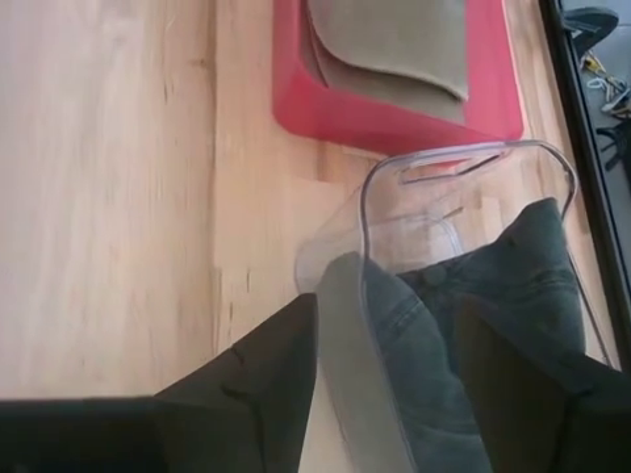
Measured sideways from the fingers, the position of the hat at (x=525, y=283) is 3.8 inches to the right.
Depth-wise, along the approach, the hat at (x=525, y=283) lies in front of the fingers by 5.5 inches.
